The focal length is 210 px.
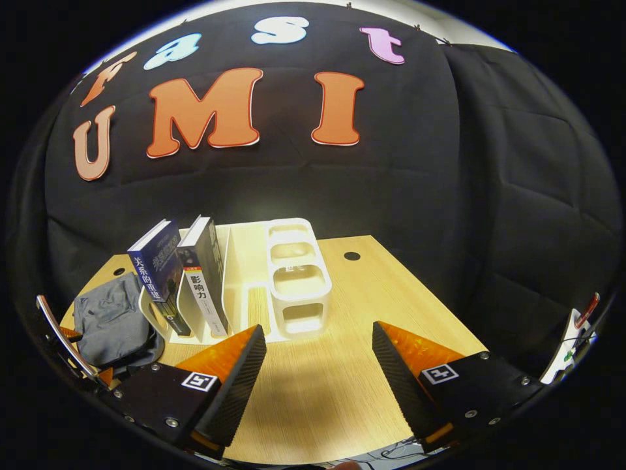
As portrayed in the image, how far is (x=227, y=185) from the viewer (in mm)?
589

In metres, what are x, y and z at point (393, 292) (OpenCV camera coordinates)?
(0.207, 0.164, 0.488)

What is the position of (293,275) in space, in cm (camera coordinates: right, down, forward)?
(-3.5, 8.1, 36.3)

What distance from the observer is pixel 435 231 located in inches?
33.76

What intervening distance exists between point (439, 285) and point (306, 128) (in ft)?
3.136

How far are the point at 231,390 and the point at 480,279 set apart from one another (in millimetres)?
931

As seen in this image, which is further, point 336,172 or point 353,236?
point 353,236

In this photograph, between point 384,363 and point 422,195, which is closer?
point 384,363

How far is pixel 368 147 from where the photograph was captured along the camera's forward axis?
0.604m

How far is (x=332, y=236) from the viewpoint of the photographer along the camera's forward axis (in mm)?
783

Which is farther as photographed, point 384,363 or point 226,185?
point 226,185

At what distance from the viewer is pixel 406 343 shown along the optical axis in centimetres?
10.0

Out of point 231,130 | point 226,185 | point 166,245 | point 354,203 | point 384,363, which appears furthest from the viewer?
point 354,203

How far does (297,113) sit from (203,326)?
658 millimetres

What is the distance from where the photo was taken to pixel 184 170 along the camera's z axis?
0.523 meters

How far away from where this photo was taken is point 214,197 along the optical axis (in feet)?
1.970

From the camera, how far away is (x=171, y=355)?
0.915 ft

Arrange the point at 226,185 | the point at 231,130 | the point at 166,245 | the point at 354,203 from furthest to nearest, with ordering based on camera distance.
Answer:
the point at 354,203, the point at 226,185, the point at 231,130, the point at 166,245

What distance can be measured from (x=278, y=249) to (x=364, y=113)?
0.529 metres

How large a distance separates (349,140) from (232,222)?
485 millimetres

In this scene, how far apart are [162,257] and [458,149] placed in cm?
104.2

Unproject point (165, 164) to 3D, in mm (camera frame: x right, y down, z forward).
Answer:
(-453, -252, 489)

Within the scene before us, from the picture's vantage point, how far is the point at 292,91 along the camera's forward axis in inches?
17.90
